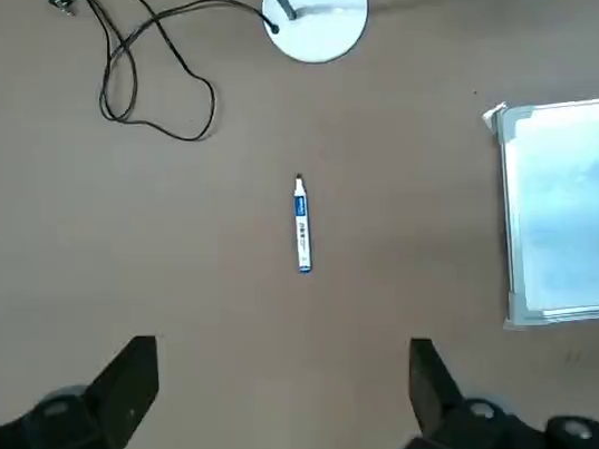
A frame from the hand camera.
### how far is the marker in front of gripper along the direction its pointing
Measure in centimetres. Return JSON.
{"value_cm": 44.3}

